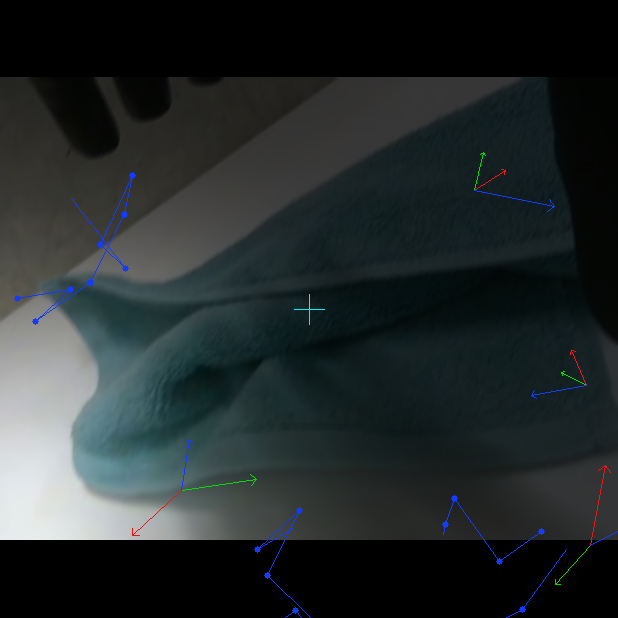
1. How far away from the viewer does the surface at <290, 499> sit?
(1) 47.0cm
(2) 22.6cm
2
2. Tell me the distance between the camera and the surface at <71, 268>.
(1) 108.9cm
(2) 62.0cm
2
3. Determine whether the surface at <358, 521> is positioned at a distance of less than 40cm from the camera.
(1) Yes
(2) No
1
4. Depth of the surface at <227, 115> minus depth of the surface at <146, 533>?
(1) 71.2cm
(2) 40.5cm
2
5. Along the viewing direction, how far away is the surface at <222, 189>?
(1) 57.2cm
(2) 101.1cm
1
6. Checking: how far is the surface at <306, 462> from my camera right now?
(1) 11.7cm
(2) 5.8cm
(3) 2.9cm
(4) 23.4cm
4
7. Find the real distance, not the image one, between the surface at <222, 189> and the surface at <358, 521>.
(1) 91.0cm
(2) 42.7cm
2
